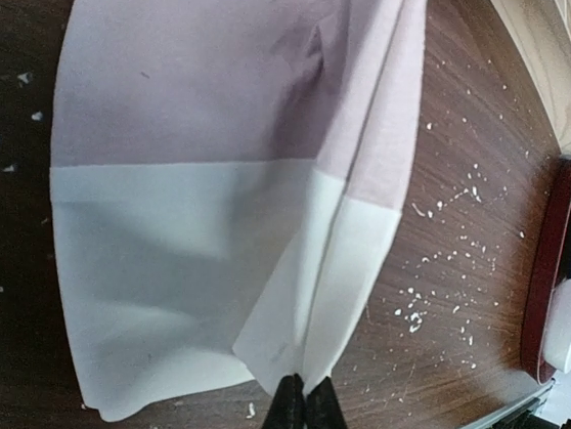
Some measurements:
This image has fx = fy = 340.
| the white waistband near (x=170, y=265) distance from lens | 101 millimeters |
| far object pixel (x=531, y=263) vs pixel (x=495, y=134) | Pixel (x=531, y=263) |
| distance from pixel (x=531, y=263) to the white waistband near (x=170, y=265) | 319 millimeters |
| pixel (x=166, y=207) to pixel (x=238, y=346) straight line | 53 millimeters |
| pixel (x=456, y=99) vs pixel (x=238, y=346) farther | Pixel (x=456, y=99) |
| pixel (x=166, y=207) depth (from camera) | 99 millimeters |
